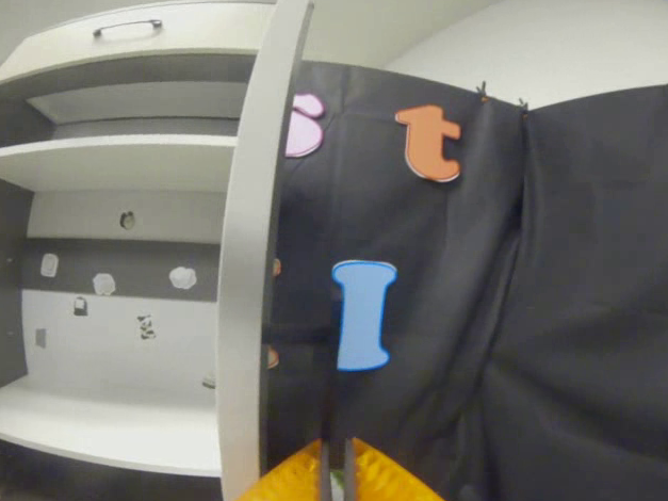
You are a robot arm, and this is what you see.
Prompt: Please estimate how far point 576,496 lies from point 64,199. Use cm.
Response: 128.2 cm or so.

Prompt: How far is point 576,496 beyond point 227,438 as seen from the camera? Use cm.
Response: My estimate is 28.7 cm.

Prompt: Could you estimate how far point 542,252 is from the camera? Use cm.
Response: 72.7 cm.

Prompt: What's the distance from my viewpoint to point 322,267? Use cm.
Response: Approximately 77.4 cm.

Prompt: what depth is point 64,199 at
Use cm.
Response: 53.0 cm or so.

